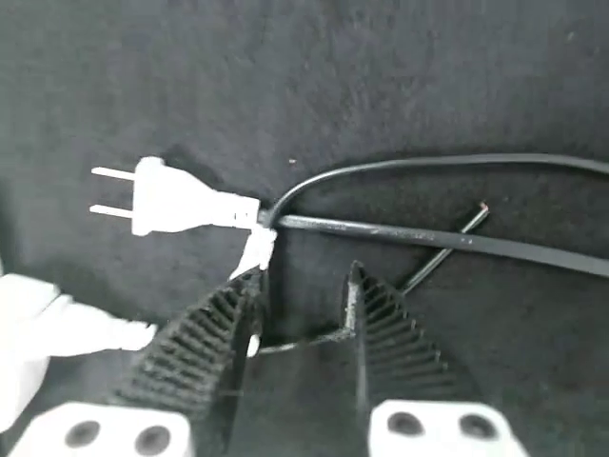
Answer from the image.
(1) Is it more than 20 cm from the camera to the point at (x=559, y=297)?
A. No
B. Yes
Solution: A.
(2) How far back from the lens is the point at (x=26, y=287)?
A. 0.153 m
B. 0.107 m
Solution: A.
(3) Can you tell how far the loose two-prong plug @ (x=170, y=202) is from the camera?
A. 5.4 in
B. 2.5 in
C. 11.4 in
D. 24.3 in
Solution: A.
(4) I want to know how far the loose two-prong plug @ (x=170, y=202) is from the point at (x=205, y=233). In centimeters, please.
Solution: 1.7 cm
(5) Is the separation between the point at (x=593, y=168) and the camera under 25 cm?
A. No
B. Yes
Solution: B.
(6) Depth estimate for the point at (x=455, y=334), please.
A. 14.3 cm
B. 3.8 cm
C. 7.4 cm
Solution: A.
